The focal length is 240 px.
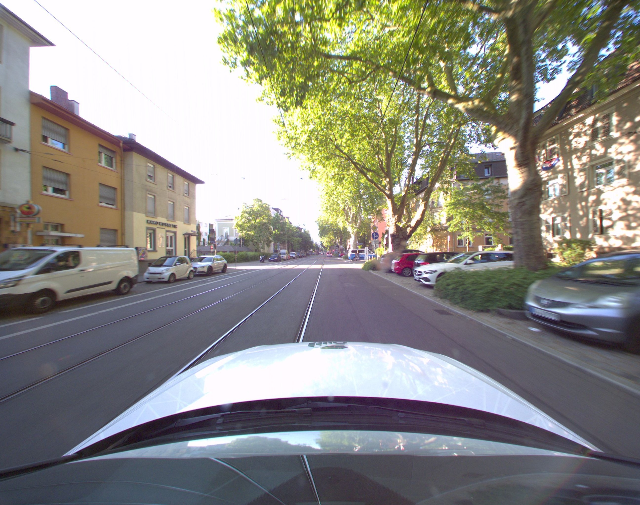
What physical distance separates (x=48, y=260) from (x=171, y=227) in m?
17.4

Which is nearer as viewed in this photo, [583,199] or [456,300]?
[456,300]

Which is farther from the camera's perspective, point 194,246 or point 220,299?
point 194,246

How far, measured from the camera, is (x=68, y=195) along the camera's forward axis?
14879mm

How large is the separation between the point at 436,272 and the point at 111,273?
42.1 feet

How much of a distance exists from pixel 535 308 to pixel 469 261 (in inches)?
210

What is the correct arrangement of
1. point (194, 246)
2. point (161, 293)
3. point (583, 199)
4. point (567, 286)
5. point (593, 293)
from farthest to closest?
point (194, 246) → point (583, 199) → point (161, 293) → point (567, 286) → point (593, 293)

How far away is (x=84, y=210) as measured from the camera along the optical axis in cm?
1569

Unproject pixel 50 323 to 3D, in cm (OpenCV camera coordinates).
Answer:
(-684, 178, 599)

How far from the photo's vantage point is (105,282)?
30.2 ft

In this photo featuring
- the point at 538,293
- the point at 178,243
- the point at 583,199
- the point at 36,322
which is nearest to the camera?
the point at 538,293

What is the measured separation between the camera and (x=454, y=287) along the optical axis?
730 cm

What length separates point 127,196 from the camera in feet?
61.1

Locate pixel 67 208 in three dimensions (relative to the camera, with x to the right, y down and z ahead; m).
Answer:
(-15.74, -2.56, 14.67)

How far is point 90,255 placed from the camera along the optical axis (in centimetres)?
872

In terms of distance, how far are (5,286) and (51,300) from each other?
1074mm

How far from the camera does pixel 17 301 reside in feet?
21.6

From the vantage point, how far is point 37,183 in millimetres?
13190

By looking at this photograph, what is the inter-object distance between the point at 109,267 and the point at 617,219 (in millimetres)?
26406

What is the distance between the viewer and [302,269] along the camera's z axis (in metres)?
21.5

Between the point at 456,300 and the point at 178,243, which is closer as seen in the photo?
the point at 456,300

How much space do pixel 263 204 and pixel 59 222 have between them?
4006 centimetres

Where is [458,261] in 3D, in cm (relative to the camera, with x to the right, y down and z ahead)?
(545, 44, 974)
